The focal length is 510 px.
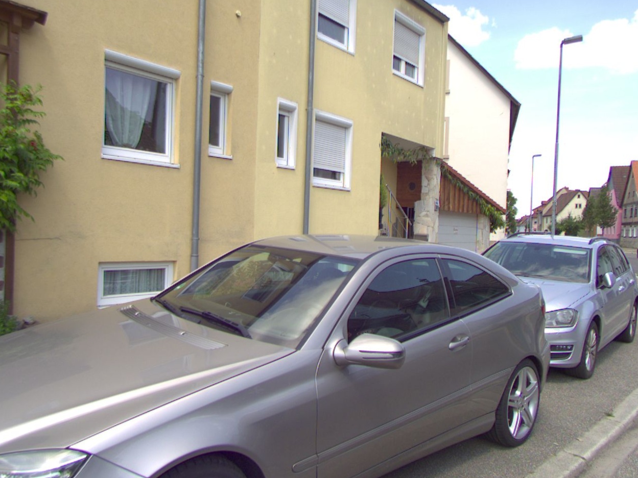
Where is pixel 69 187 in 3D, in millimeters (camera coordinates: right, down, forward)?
(-3093, -615, 6073)

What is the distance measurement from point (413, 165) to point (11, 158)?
36.6 feet

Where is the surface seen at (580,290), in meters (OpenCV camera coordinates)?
(2.79, 0.53, 5.66)

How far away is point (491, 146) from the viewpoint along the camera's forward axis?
907 inches

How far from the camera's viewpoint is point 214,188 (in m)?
7.85

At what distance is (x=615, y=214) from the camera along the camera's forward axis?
7295cm

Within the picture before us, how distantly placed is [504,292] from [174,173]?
5.08 m

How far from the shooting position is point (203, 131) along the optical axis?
7.63 m

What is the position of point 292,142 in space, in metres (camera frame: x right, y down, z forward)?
(-0.50, -1.71, 9.29)

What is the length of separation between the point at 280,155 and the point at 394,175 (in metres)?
6.18

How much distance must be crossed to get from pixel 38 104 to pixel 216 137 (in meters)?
2.90

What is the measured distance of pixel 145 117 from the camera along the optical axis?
8518 millimetres

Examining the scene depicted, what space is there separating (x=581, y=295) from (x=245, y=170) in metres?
5.10

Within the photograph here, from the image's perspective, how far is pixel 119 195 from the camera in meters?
6.58

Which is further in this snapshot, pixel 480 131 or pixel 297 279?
pixel 480 131

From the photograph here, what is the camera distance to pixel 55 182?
19.5ft

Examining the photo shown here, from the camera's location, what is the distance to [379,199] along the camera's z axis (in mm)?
11464

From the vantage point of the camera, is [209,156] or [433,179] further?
[433,179]

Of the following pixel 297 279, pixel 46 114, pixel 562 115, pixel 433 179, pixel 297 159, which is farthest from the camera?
pixel 562 115

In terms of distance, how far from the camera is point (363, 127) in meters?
10.9

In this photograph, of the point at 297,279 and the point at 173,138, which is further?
the point at 173,138

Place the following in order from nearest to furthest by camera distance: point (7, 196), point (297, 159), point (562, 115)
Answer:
point (7, 196) → point (297, 159) → point (562, 115)

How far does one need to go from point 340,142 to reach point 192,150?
386cm
